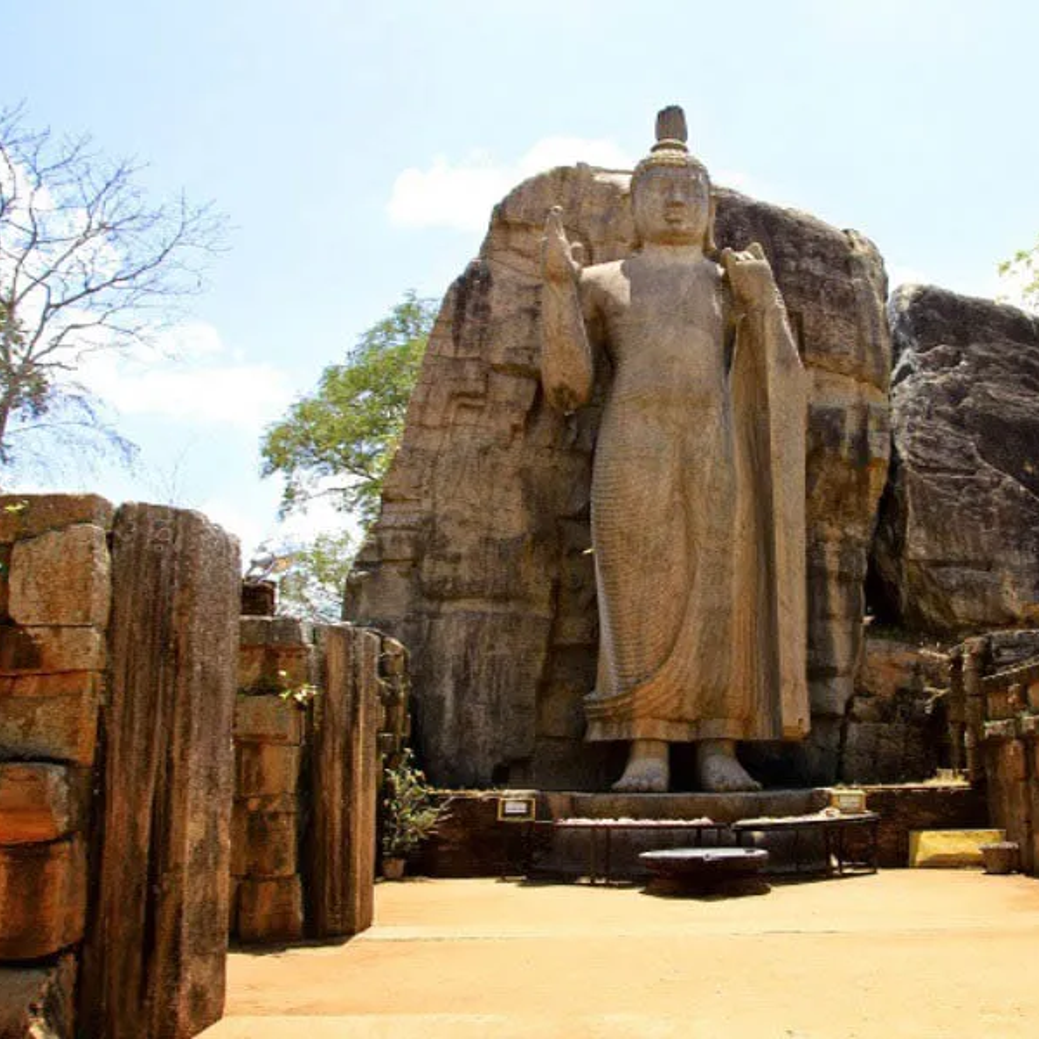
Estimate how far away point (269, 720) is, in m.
6.406
